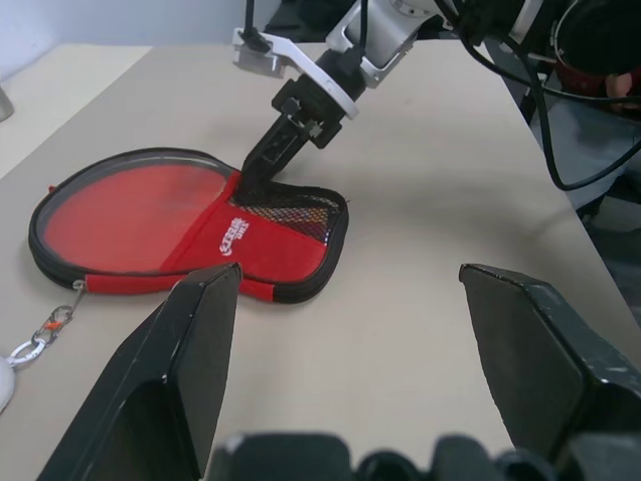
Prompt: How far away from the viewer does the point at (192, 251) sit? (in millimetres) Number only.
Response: 303

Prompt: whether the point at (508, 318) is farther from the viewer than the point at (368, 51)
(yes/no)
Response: no

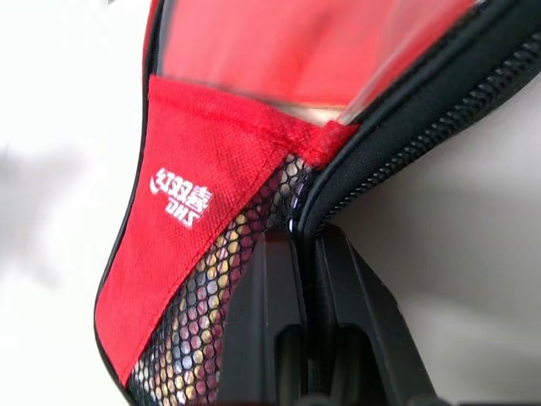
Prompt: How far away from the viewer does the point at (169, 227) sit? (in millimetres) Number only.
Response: 118

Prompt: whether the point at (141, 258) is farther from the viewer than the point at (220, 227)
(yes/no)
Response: yes

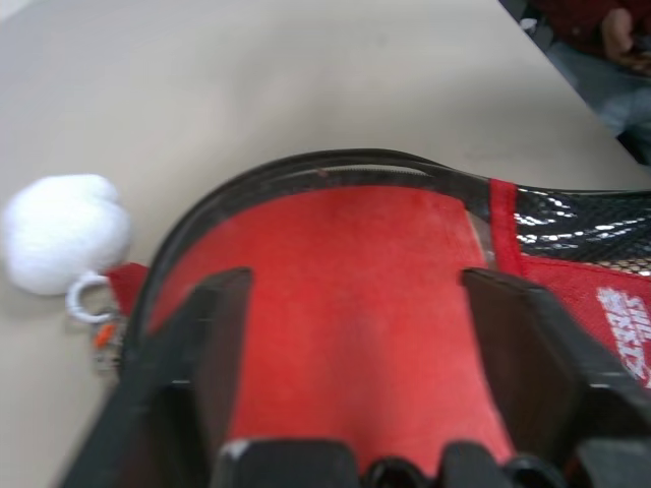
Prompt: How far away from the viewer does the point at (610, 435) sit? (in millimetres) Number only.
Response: 63

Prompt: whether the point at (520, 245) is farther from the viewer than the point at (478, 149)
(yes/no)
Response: no

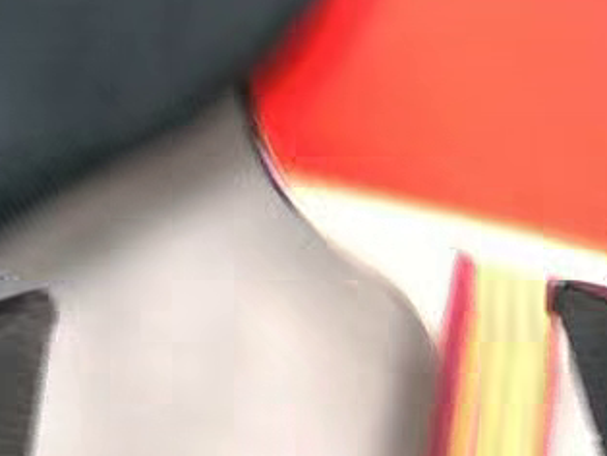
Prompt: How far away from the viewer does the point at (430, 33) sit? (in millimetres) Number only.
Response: 214

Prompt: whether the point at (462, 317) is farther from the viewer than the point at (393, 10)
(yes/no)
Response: no

